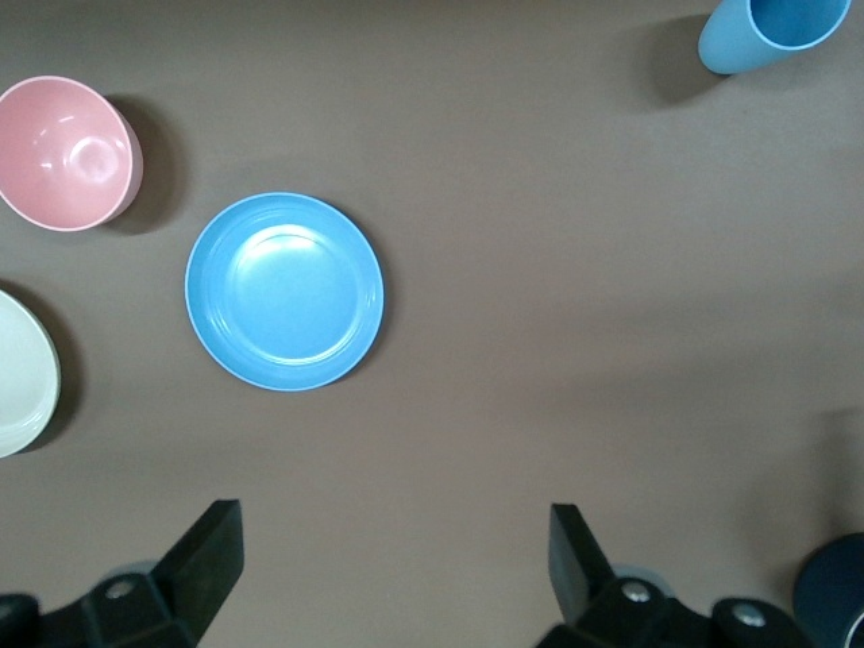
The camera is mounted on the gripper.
Does the blue plate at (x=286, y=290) appear on the left or right relative to the tool tip?
A) right
B) left
Answer: B
Advance the TCP 70 cm along its approach direction: would it remain short of the blue plate?
A) No
B) Yes
Answer: A
